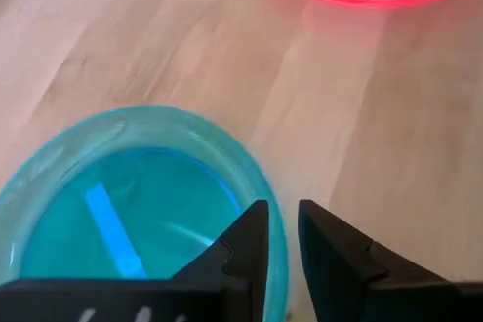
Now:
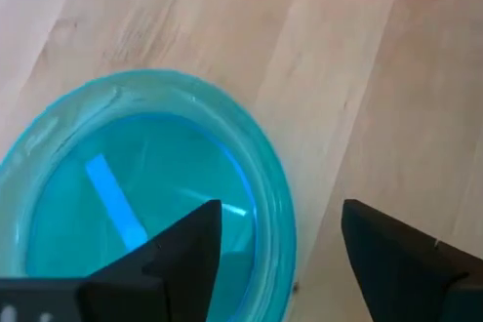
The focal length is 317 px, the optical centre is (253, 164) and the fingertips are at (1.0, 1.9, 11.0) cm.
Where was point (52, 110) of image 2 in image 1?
[57, 141]
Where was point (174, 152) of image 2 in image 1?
[172, 184]
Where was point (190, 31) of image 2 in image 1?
[192, 73]
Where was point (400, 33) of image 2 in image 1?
[384, 80]
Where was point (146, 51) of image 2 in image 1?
[150, 89]
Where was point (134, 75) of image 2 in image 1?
[138, 111]
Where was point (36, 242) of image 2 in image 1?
[27, 271]
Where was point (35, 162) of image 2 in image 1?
[37, 189]
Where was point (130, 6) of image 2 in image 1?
[136, 49]
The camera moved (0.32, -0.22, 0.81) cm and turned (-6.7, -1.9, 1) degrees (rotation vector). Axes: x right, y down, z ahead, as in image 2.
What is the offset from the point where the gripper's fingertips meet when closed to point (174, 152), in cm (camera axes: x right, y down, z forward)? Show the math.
Match in image 1: (172, 184)
Lens distortion: small
Without the rotation = (172, 184) rotated by (6.7, 1.9, -1) degrees = (183, 148)
Parallax in x = 183 - 174 = 9 px, too small to triangulate
Depth: about 15.5 cm
Right of the camera = (x - centre x) * depth / focal length = (174 - 253) * 15.5 / 317 = -3.9 cm
Down from the camera = (y - centre y) * depth / focal length = (152 - 164) * 15.5 / 317 = -0.6 cm
From the fingertips = (right, down, depth) - fingertips = (-3.9, -0.6, 15.5) - (1.0, 1.9, 11.0) = (-4.9, -2.5, 4.5) cm
Is that point where the fingertips would close? no
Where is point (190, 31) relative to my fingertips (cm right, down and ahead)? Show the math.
Match in image 1: (192, 73)
Lens distortion: small
Without the rotation = (192, 73) rotated by (6.7, 1.9, -1) degrees = (199, 33)
Parallax in x = 199 - 190 = 9 px, too small to triangulate
Depth: about 17.2 cm
Right of the camera = (x - centre x) * depth / focal length = (190 - 253) * 17.2 / 317 = -3.4 cm
Down from the camera = (y - centre y) * depth / focal length = (31 - 164) * 17.2 / 317 = -7.2 cm
From the fingertips = (right, down, depth) - fingertips = (-3.4, -7.2, 17.2) - (1.0, 1.9, 11.0) = (-4.4, -9.1, 6.2) cm
Is that point where the fingertips would close? no
